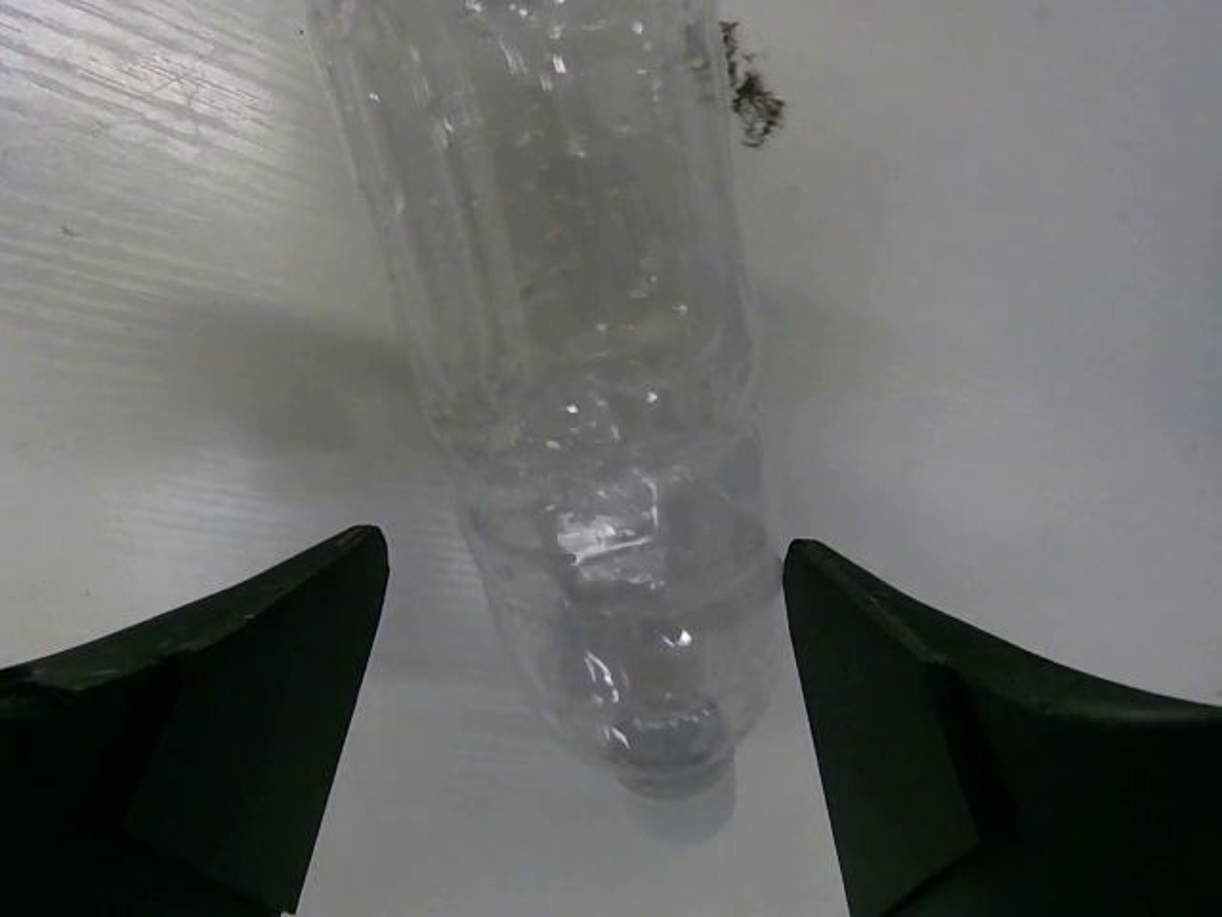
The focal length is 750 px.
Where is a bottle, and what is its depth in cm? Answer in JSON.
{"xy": [541, 142], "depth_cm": 15.6}
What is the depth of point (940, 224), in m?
0.192
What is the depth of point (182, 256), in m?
0.145
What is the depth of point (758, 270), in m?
0.182
